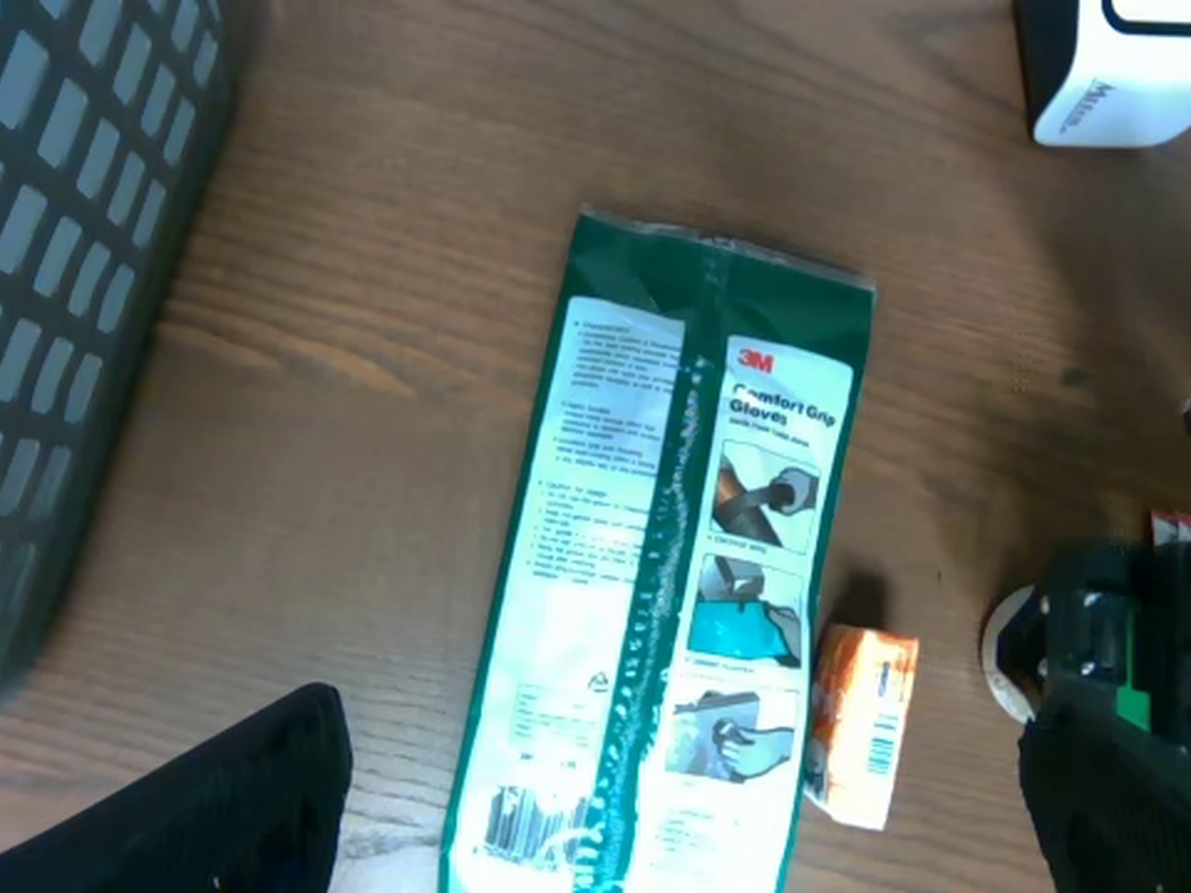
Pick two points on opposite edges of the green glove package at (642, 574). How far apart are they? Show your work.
Actual size: about 13.0 cm
Edge pixels: (506, 550), (814, 605)
Size in the image = sqrt((814 - 506)^2 + (605 - 550)^2) = 313 px
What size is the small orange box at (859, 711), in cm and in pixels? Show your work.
Actual size: about 7.5 cm
Edge pixels: (841, 822), (873, 631)
Size in the image = sqrt((873 - 841)^2 + (822 - 631)^2) = 194 px
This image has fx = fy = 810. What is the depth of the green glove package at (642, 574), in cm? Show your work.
Distance = focal length * actual size / size in the image = 810 * 13.0 / 313 = 33.6 cm
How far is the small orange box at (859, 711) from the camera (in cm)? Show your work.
Distance = focal length * actual size / size in the image = 810 * 7.5 / 194 = 31.3 cm
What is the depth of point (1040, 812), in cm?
9.1
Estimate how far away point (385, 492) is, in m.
0.358
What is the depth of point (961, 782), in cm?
37.1
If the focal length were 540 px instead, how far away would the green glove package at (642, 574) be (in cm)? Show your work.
Distance = focal length * actual size / size in the image = 540 * 13.0 / 313 = 22.4 cm
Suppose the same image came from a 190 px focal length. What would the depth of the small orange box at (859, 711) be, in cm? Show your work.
Distance = focal length * actual size / size in the image = 190 * 7.5 / 194 = 7.3 cm
